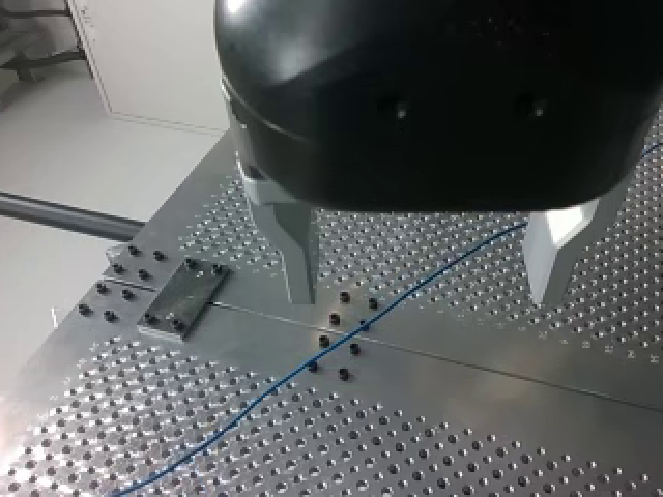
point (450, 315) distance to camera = 60.9 cm
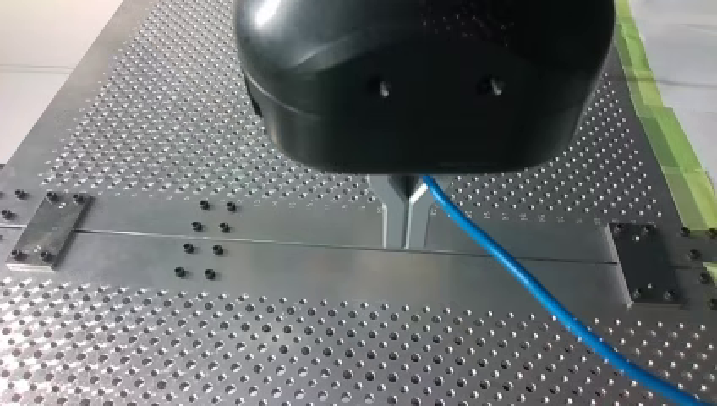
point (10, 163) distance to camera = 61.7 cm
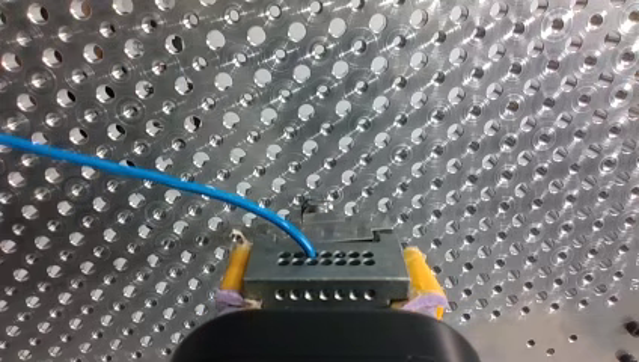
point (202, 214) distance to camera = 26.2 cm
